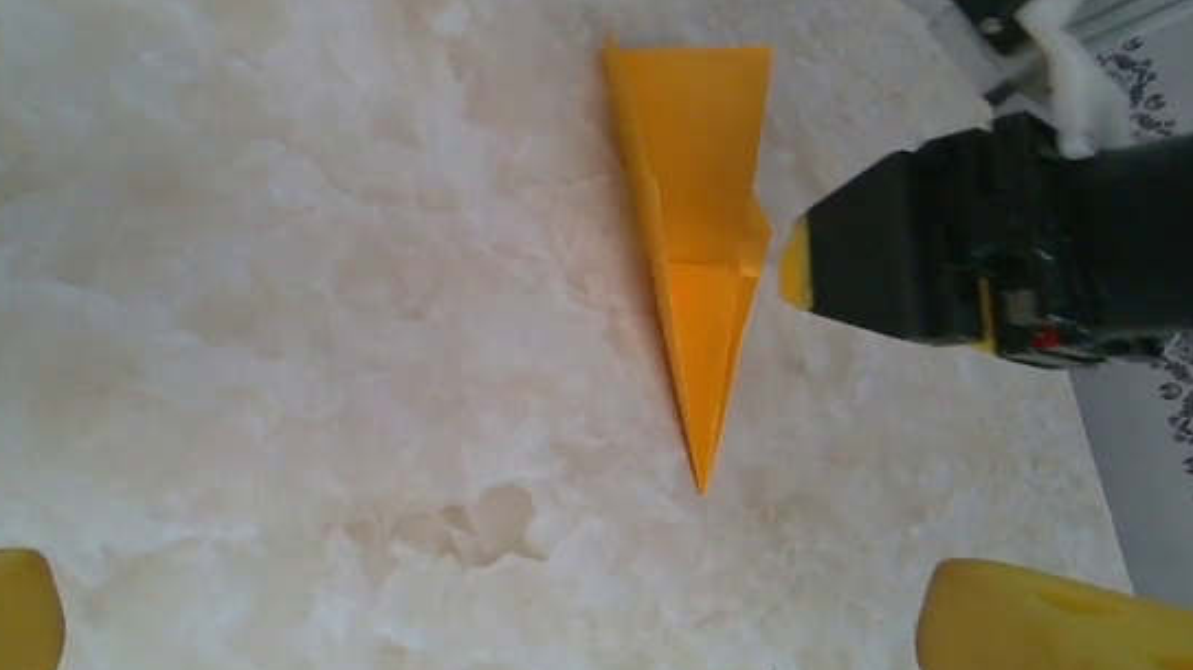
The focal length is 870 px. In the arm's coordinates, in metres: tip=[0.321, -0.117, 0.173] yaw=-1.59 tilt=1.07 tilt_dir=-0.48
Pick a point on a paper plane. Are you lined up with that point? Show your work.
Paper plane: at (699, 247)
Spot straight below the gripper: (68, 648)
Offset right in the image: about 0.221 m
Offset up in the image: about 0.171 m
Image right, in the arm's axes = (cos(yaw), sin(yaw)) = (cos(-1.59), sin(-1.59)) = (-0.019, -1.000)
Image up, in the arm's axes = (-sin(yaw), cos(yaw)) = (1.000, -0.019)
Move = offset right * image right + offset up * image up = 0.221 * (-0.019, -1.000) + 0.171 * (1.000, -0.019) = (0.167, -0.224) m
New position = tip + move = (0.321, -0.117) + (0.167, -0.224) = (0.488, -0.341) m
Distance to move = sqrt(0.167^2 + (-0.224)^2) = 0.279 m
Lined up (within 0.02 m)? 0.279 >= 0.02, so no
